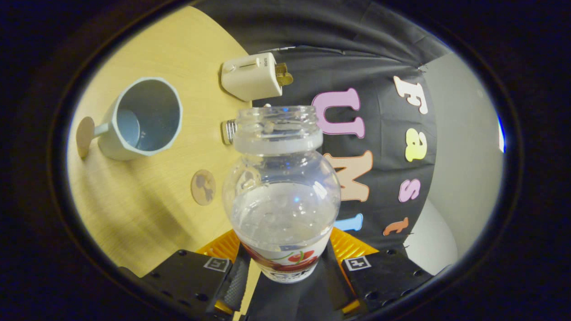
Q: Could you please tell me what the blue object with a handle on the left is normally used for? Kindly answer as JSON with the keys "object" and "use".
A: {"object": "mug", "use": "holding drinks"}
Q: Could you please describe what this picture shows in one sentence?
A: A gripper is at a clear plastic bottle, with a blue mug and a white plug adapter on a wooden table to the left and colorful letters on black cloth to the right.
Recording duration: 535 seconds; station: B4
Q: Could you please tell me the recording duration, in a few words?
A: 535 seconds
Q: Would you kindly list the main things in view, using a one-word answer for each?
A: Bottle, mug, adapter, letters, table, cloth, gripper
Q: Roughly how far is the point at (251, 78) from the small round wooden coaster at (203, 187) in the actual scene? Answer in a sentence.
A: The real-world distance between the point at (251, 78) and the small round wooden coaster at (203, 187) is approximately 332 millimetres.
